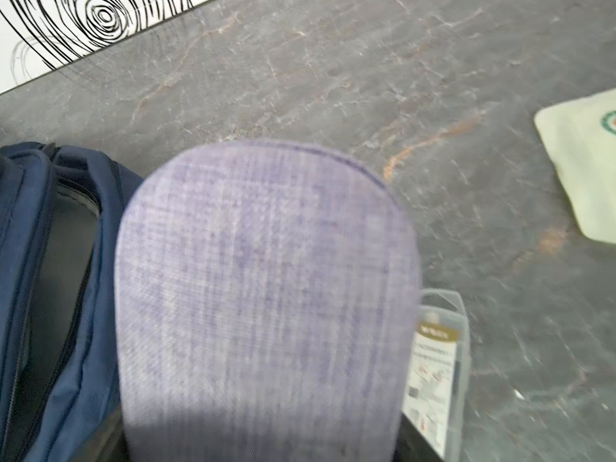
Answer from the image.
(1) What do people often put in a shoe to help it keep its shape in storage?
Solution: A shoe tree or crumpled paper.
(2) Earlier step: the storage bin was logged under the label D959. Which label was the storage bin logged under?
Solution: The storage bin was logged under the label D959.
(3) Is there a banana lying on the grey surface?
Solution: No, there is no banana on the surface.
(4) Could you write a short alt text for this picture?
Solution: A rounded lavender fabric item held close to the camera above a grey marbled surface, with a blue bag and a clear plastic case nearby.
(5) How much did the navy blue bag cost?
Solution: Can't tell from the photo.
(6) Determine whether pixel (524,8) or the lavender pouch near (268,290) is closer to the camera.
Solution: the lavender pouch near (268,290)
